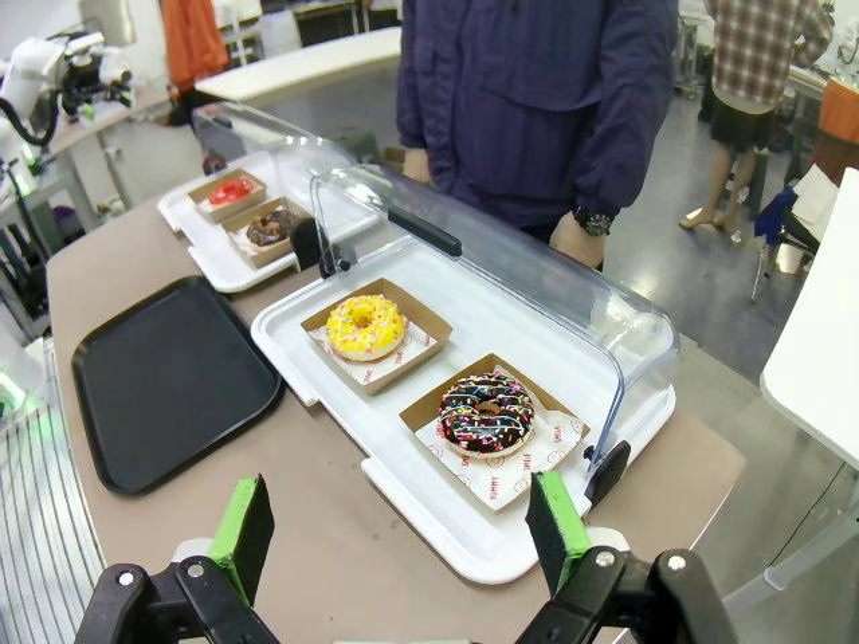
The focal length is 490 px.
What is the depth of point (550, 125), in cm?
66.2
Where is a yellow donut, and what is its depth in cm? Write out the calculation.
Position in the image: (365, 328)
Opposite edges: (328, 328), (404, 328)
Span in the image = 404 - 328 = 76 px
Real span ≈ 9.0 cm
Depth = focal length * real span / span in the image = 490 * 9.0 / 76 = 58.0 cm
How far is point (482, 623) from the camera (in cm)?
35.1
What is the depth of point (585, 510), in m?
0.397
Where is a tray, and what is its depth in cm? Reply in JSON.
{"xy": [171, 376], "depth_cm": 57.6}
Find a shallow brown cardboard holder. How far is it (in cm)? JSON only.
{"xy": [410, 307], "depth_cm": 60.5}
